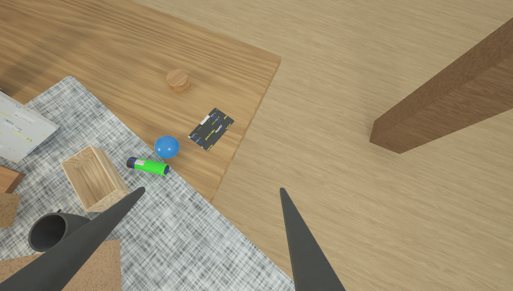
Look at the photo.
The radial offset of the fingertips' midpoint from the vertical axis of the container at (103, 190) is 25 centimeters.
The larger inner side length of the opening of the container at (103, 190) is 10 centimeters.
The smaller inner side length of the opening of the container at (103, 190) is 5 centimeters.
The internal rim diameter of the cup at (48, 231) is 5 centimeters.
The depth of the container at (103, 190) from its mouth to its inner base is 4 centimeters.
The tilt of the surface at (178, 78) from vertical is 90 deg.
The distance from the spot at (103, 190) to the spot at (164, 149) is 14 centimeters.
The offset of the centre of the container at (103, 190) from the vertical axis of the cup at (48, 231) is 8 centimeters.
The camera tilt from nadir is 20 deg.
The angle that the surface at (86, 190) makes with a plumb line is 0 deg.
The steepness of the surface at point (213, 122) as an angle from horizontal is 0 deg.
